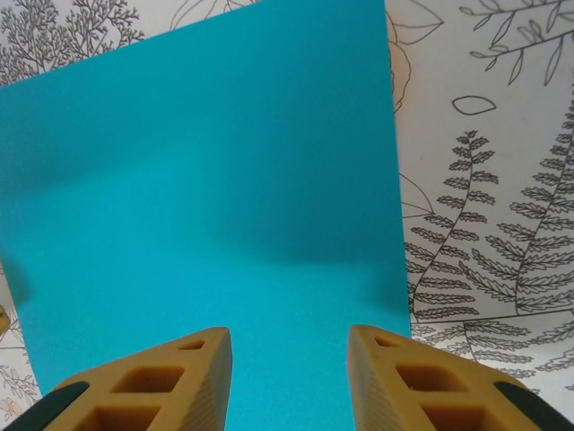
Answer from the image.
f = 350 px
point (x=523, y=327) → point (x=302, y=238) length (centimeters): 6
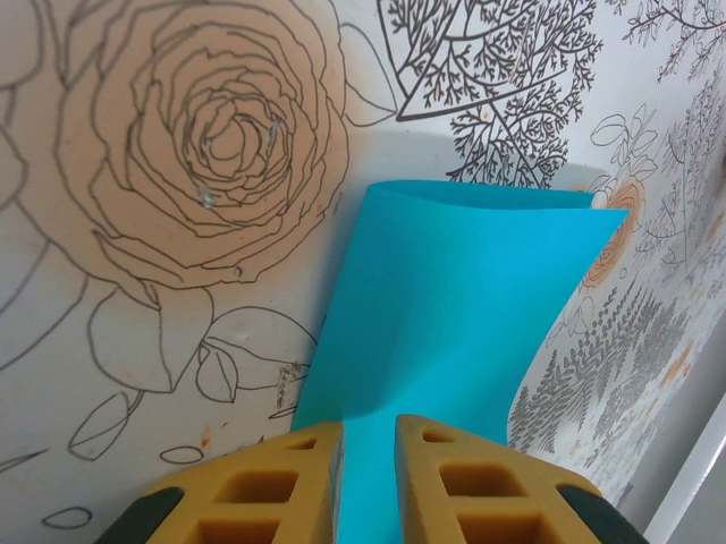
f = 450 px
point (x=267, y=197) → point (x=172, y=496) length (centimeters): 4
